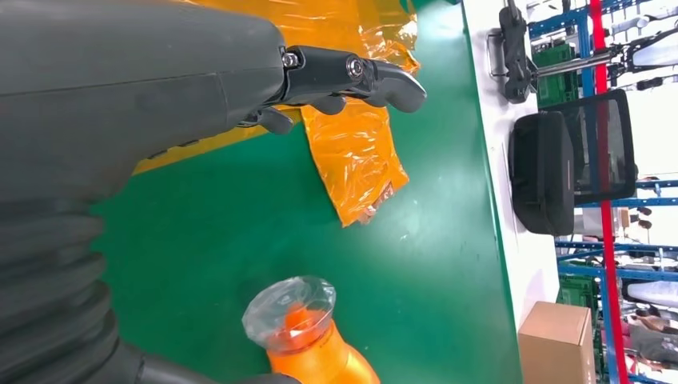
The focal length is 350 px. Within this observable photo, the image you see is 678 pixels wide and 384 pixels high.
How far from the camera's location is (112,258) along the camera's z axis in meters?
0.171
